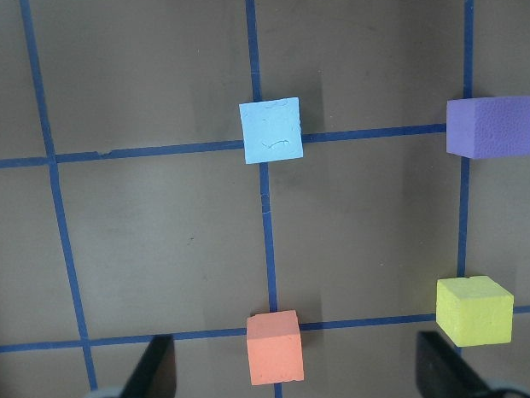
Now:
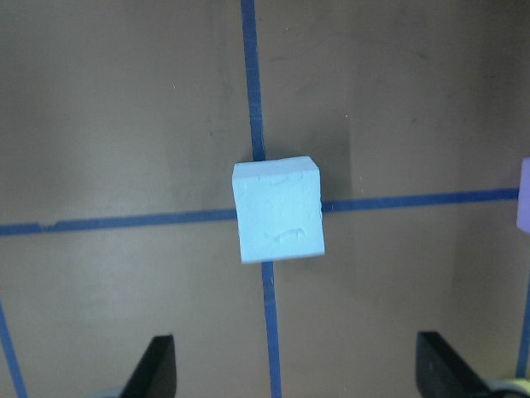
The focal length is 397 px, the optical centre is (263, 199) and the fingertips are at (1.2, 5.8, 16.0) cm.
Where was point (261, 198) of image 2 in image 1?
[259, 117]
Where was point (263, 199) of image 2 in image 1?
[260, 118]
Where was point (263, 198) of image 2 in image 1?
[260, 117]
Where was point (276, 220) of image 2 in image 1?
[269, 133]
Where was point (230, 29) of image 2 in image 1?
[237, 11]
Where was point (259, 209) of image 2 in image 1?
[257, 125]
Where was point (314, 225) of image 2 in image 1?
[295, 137]
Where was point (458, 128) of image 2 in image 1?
[399, 79]
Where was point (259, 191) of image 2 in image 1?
[257, 112]
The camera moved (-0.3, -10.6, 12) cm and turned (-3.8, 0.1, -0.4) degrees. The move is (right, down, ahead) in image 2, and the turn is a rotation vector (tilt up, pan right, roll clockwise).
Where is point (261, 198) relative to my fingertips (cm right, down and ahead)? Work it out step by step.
Match in image 1: (259, 117)
Lens distortion: small
With the camera's turn undone = (259, 117) rotated by (3.8, -0.1, 0.4) degrees = (259, 89)
Disparity in y = 89 - 198 = -109 px
Pixels from centre = 89 - 199 = -110 px
Depth = (focal length * move down - pixels from centre * move ahead) / disparity = (397 * (-10.6) - (-110) * 12) / (-109) = (-4208.2 - (-1320)) / (-109) = -2888.2 / (-109) = 26.5 cm
Right of the camera = (x - centre x) * depth / focal length = (261 - 263) * 26.5 / 397 = -0.1 cm
Down from the camera = (y - centre y) * depth / focal length = (198 - 199) * 26.5 / 397 = -0.1 cm
From the fingertips = (right, down, depth) - fingertips = (-0.1, -0.1, 26.5) - (1.2, 5.8, 16.0) = (-1.3, -5.9, 10.5) cm
Would the fingertips close on that exact spot? no
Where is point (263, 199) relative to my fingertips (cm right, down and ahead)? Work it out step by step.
Match in image 1: (260, 118)
Lens distortion: small
With the camera's turn undone = (260, 118) rotated by (3.8, -0.1, 0.4) degrees = (260, 90)
Disparity in y = 90 - 199 = -109 px
Pixels from centre = 90 - 199 = -109 px
Depth = (focal length * move down - pixels from centre * move ahead) / disparity = (397 * (-10.6) - (-109) * 12) / (-109) = (-4208.2 - (-1308)) / (-109) = -2900.2 / (-109) = 26.6 cm
Right of the camera = (x - centre x) * depth / focal length = (263 - 263) * 26.6 / 397 = 0.0 cm
Down from the camera = (y - centre y) * depth / focal length = (199 - 199) * 26.6 / 397 = 0.0 cm
From the fingertips = (right, down, depth) - fingertips = (0.0, 0.0, 26.6) - (1.2, 5.8, 16.0) = (-1.2, -5.8, 10.6) cm
Would the fingertips close on that exact spot? no
